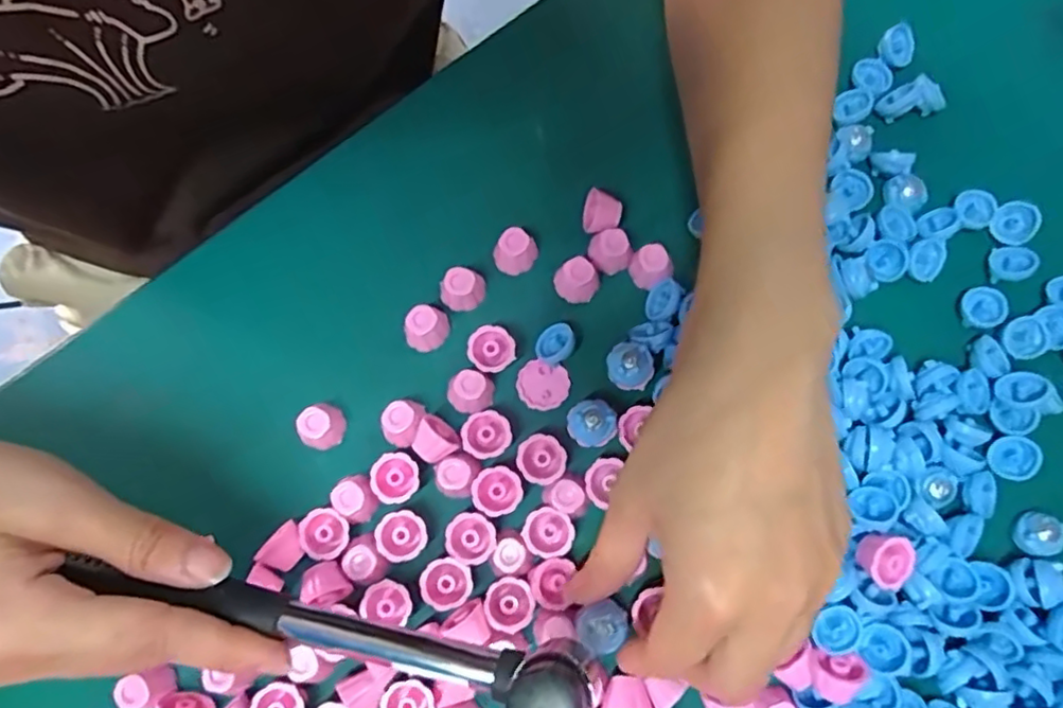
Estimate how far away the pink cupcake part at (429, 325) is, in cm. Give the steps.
Endpoints: (425, 303), (425, 353)
Physical span ≈ 2.2 cm
Span in the image = 353 - 303 = 50 px
Focal length ≈ 650 px
Depth = focal length × physical span / span in the image = 650 × 2.2 / 50 = 28.6 cm
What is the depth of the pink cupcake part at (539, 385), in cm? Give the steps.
Endpoints: (515, 383), (571, 382)
Physical span ≈ 2.5 cm
Span in the image = √((571 - 515)² + (383 - 382)²) = 56 px
Depth = focal length × physical span / span in the image = 650 × 2.5 / 56 = 29.0 cm
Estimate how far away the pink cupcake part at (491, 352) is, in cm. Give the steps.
Endpoints: (466, 349), (517, 349)
Physical span ≈ 2.3 cm
Span in the image = 517 - 466 = 51 px
Depth = focal length × physical span / span in the image = 650 × 2.3 / 51 = 29.3 cm
